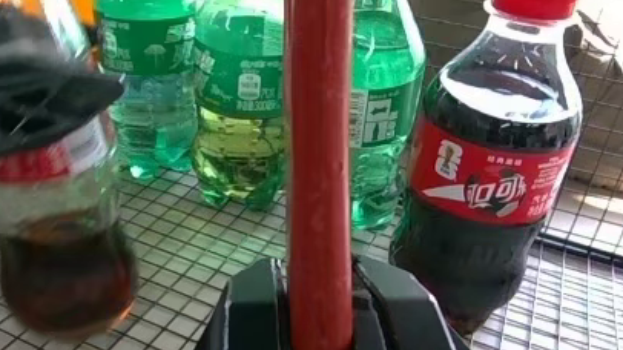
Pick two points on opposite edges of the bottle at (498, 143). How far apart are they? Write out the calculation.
Real size: about 5.9 cm
Edges: (418, 114), (567, 168)
Size in pixels = sqrt((567 - 418)^2 + (168 - 114)^2) = 158 px
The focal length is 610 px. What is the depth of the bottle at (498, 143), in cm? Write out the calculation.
Depth = focal length * real size / size in pixels = 610 * 5.9 / 158 = 22.8 cm
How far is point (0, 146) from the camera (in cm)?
18.1
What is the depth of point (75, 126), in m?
0.193
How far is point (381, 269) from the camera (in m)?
0.083
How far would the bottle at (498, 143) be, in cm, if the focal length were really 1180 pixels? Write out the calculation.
Depth = focal length * real size / size in pixels = 1180 * 5.9 / 158 = 44.1 cm
